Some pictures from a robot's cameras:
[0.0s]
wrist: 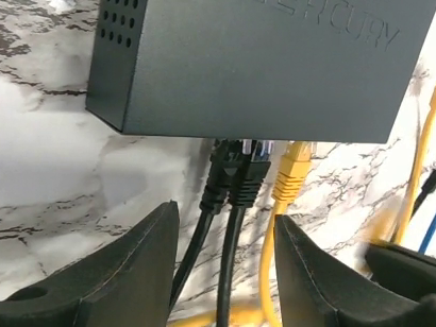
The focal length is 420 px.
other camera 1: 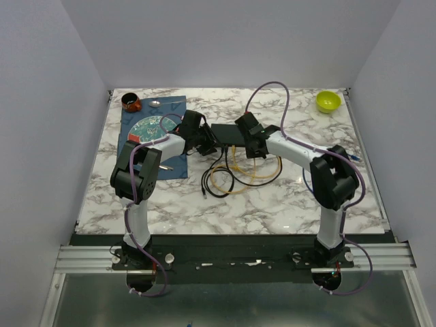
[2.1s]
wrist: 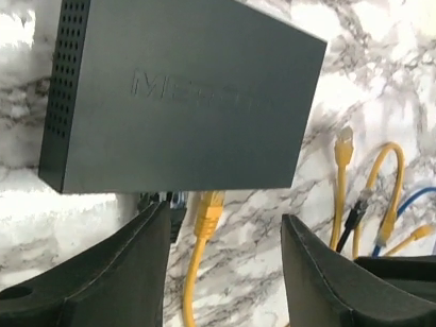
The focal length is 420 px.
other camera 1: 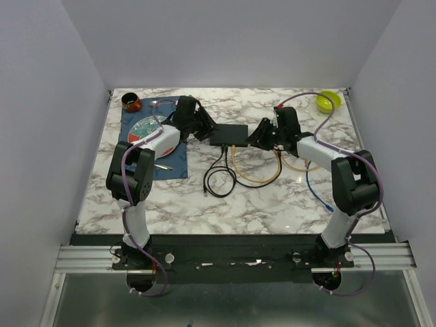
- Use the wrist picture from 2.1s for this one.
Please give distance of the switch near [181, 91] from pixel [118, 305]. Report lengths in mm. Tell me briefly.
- About 129 millimetres apart.
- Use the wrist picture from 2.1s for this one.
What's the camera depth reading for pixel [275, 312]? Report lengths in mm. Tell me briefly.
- 361 millimetres.
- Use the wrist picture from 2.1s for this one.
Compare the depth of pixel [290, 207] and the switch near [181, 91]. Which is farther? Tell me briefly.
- Pixel [290, 207] sits farther back.
